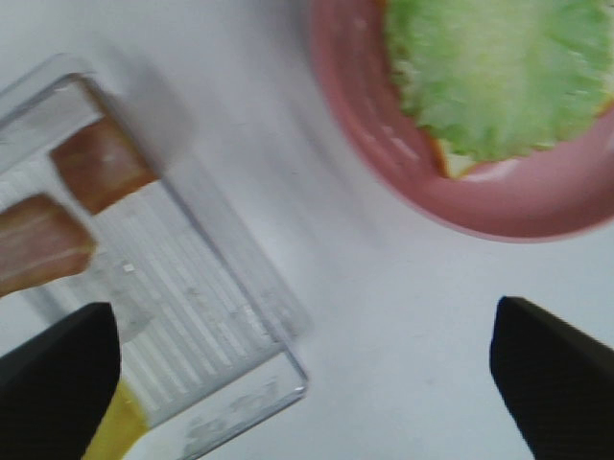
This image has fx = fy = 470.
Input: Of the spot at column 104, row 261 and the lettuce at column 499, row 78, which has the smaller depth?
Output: The lettuce at column 499, row 78.
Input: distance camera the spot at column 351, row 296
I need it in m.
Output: 0.286 meters.
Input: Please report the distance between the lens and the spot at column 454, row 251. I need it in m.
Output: 0.283 meters.
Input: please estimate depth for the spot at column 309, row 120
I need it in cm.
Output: 27.1 centimeters.
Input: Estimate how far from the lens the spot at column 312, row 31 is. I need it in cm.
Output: 26.4 centimeters.
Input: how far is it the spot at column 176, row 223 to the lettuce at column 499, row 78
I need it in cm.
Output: 19.3 centimeters.
